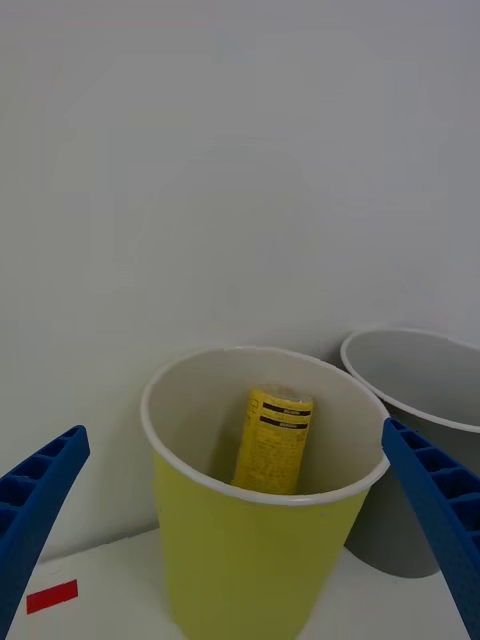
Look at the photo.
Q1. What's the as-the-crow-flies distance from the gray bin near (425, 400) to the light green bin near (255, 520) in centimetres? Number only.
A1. 34

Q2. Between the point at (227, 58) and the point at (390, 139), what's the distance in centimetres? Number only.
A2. 19

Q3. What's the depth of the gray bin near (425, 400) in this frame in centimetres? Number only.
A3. 51

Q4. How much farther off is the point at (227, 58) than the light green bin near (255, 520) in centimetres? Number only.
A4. 7

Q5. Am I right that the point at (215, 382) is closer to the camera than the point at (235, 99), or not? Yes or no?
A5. no

